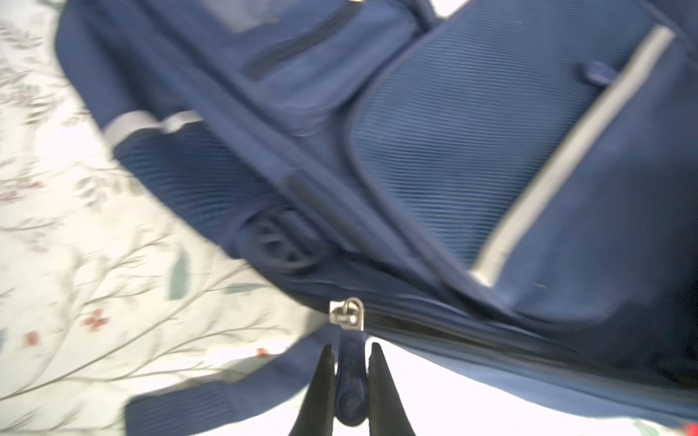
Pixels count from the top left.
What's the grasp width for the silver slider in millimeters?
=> 13 mm.
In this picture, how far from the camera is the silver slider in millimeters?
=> 87 mm.
